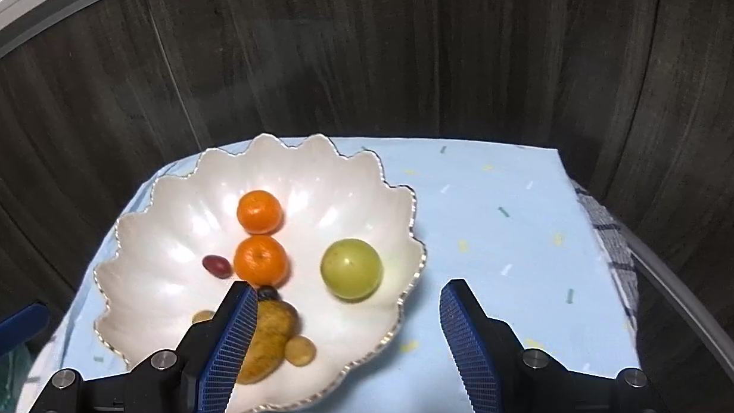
The real width of the green fruit is roughly 4.9 cm.
The vector from the blue cloth located at (503, 221) to the green fruit located at (350, 267) has a length of 16.8 cm.
The z-distance from the camera to the blue cloth is 34.0 cm.
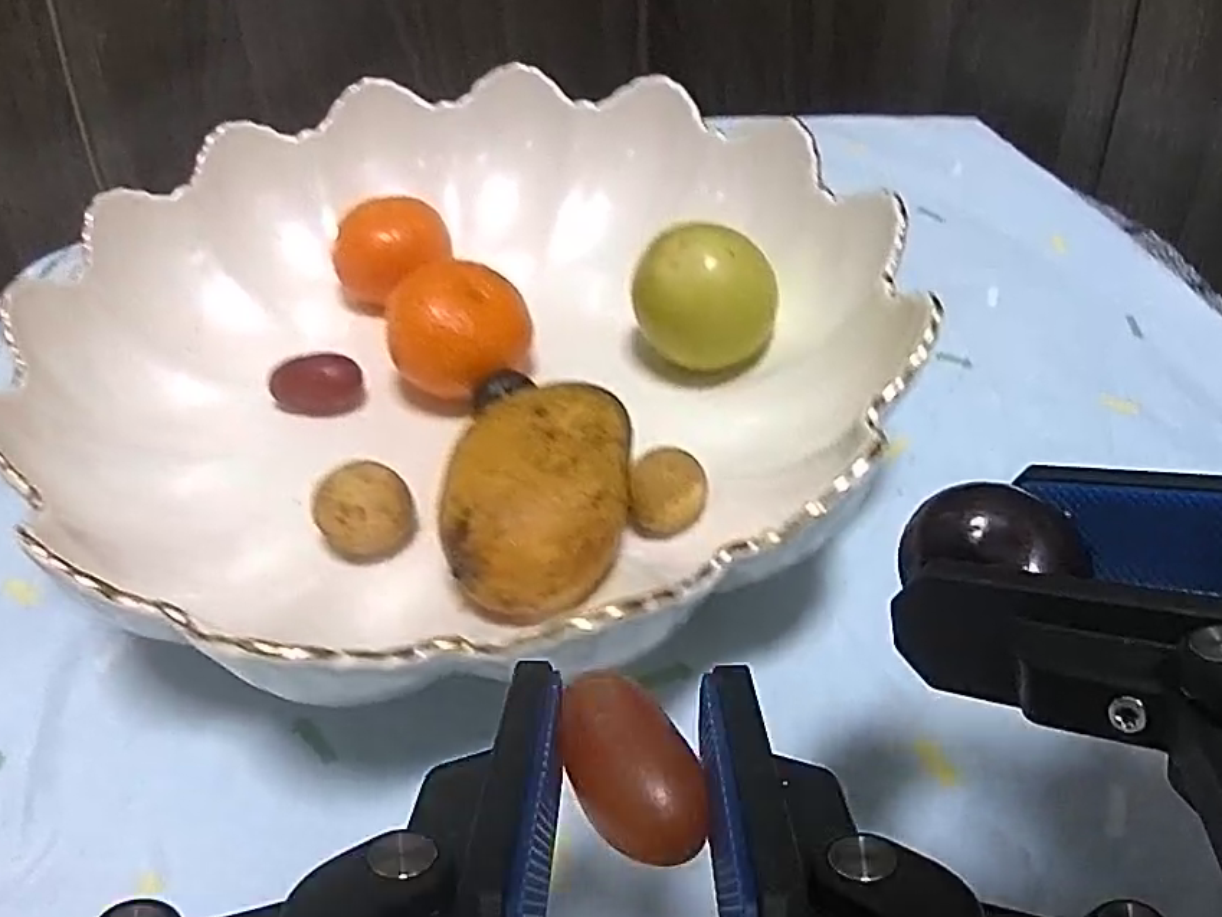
The real width of the red oval fruit located at (636, 778) is roughly 1.6 cm.
The vector from the red oval fruit located at (636, 778) to the dark cherry located at (988, 523) has a length of 5.9 cm.
The z-distance from the camera to the white scalloped bowl is 25.1 cm.
